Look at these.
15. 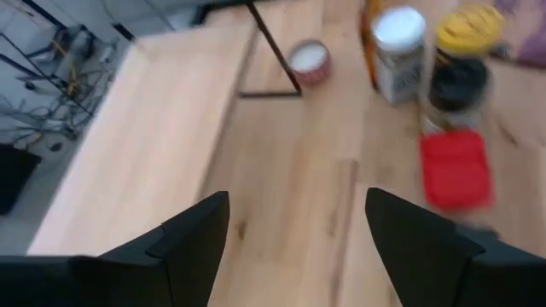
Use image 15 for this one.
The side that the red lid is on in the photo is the right.
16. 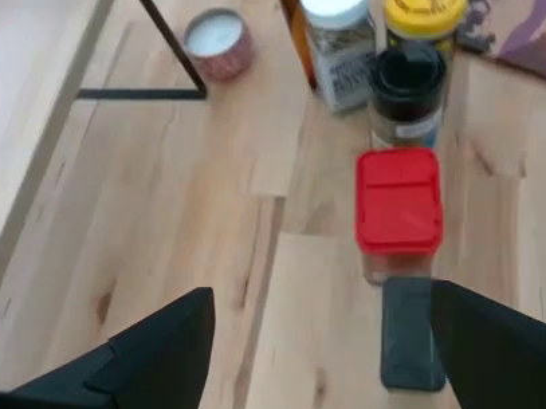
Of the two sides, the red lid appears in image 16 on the right.
